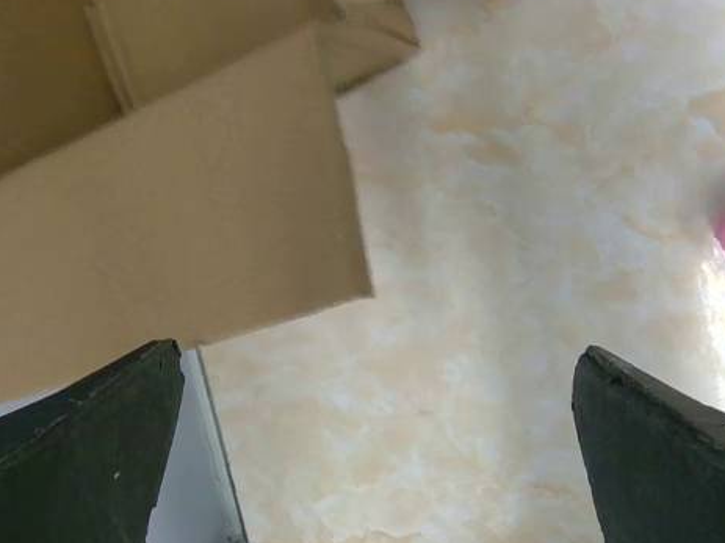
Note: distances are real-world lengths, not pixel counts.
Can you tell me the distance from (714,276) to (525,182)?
99 mm

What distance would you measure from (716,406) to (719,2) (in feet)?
0.606

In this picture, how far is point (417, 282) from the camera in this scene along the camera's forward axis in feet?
1.220

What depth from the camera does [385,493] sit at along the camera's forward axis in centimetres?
40.3

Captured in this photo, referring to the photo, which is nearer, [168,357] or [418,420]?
[168,357]

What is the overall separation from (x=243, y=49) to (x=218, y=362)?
7.63 inches

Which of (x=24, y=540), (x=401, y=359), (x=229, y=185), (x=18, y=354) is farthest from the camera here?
(x=401, y=359)

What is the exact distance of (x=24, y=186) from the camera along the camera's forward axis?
29.7 cm

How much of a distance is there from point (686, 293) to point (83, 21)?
368mm

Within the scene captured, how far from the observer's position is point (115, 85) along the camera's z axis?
40.9 centimetres

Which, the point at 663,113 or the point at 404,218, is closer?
the point at 663,113

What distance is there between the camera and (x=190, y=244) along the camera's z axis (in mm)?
252

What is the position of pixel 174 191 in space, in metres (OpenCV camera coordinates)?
(-0.071, -0.030, 0.258)

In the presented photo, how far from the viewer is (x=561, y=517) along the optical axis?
14.18 inches

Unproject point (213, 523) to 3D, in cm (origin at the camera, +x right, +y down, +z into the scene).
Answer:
(-11.1, 18.8, 50.2)

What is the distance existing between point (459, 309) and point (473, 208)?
0.179 ft

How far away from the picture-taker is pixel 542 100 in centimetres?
32.9

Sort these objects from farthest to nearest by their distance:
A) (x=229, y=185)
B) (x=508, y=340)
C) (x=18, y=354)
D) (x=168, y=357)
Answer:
1. (x=508, y=340)
2. (x=18, y=354)
3. (x=229, y=185)
4. (x=168, y=357)

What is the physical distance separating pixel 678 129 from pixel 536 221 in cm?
7.7

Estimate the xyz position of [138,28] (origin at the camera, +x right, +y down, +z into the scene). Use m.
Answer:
(-0.133, -0.144, 0.403)

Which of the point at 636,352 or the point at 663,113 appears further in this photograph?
the point at 636,352

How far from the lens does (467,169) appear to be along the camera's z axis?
1.149ft

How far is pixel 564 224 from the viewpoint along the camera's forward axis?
0.335 m
